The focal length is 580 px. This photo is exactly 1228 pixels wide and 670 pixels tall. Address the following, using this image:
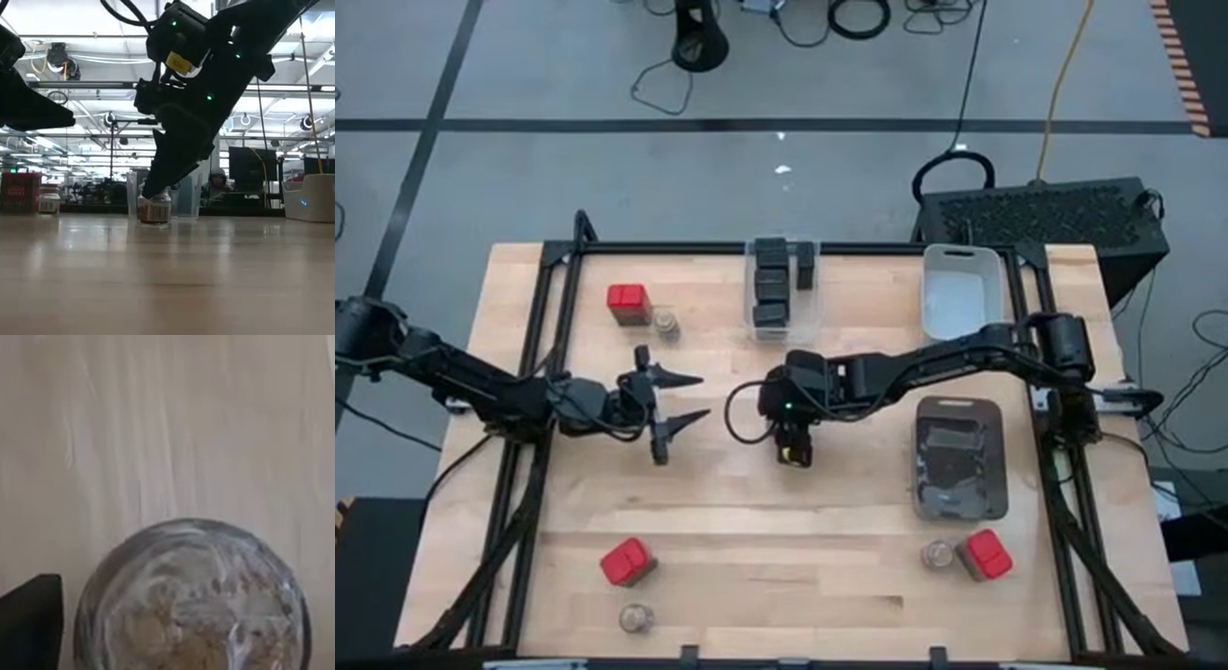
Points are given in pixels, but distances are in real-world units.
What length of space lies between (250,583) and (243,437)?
0.235 feet

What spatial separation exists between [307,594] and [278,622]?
61 millimetres

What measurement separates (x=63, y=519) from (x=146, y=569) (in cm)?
6.1

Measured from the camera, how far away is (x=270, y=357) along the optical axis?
0.529ft

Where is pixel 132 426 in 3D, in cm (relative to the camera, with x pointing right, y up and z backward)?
(-0.9, 2.0, -15.4)

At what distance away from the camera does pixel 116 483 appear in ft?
0.495

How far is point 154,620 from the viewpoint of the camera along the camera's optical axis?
0.290 feet

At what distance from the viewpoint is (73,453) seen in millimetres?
152

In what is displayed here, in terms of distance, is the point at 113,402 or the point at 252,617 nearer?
the point at 252,617

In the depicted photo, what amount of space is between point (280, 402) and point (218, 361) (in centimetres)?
2.1

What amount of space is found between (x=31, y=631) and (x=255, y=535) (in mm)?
79

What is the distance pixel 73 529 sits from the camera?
0.485ft

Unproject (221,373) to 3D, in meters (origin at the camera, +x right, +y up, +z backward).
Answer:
(0.015, 0.036, -0.159)

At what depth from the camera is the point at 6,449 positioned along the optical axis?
5.94 inches

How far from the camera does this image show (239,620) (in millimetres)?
89

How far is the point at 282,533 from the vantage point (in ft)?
0.495

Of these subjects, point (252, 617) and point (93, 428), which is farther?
point (93, 428)

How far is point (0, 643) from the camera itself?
7.4cm

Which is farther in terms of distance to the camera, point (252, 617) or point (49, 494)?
point (49, 494)

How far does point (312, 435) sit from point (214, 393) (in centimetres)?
2.9

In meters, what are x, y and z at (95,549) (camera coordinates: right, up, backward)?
(-0.018, -0.012, -0.147)
